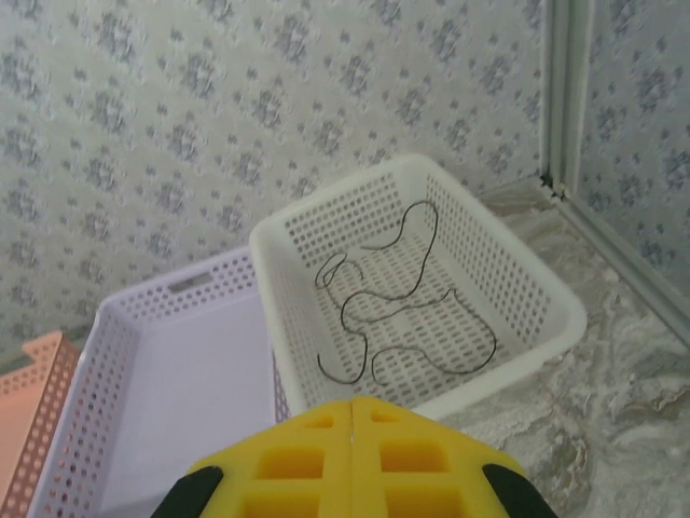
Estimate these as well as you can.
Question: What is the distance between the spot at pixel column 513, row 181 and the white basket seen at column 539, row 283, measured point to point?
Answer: 12.4in

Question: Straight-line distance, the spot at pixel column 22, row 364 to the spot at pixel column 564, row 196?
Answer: 32.6in

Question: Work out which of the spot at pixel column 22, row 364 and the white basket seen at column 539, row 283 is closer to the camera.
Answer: the white basket seen at column 539, row 283

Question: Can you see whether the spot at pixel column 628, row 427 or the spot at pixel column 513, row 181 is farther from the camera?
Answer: the spot at pixel column 513, row 181

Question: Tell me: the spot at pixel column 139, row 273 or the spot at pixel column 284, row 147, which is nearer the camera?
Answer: the spot at pixel column 284, row 147

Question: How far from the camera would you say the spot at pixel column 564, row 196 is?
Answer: 24.8in

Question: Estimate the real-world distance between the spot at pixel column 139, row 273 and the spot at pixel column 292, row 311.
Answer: 12.0in

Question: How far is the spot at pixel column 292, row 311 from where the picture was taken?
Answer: 19.6in

